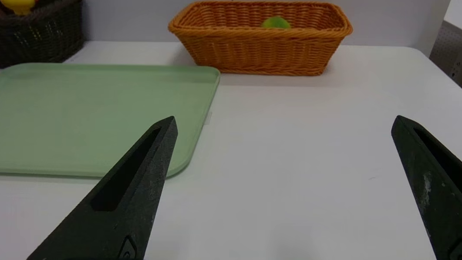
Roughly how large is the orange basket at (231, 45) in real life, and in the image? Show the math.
Real size ≈ 25.5 cm
Edge pixels: (177, 37), (342, 39)
Size in pixels = sqrt((342 - 177)^2 + (39 - 37)^2) = 165 px
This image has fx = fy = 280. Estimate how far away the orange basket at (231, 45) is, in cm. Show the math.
Distance from the camera = focal length * real size / size in pixels = 280 * 25.5 / 165 = 43.3 cm
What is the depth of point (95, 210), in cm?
7.5
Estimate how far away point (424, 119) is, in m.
0.391
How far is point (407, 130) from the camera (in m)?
0.106
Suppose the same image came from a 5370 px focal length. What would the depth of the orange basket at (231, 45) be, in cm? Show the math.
Distance from the camera = focal length * real size / size in pixels = 5370 * 25.5 / 165 = 829.9 cm
